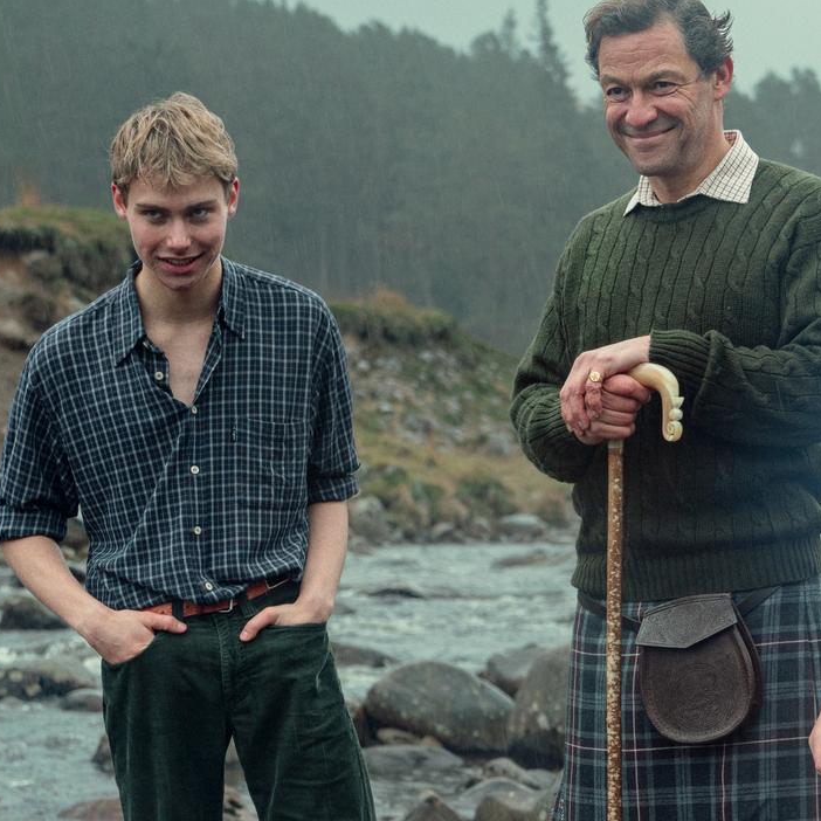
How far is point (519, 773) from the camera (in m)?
6.996
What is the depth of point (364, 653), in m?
9.898
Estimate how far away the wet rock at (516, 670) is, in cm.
885.9
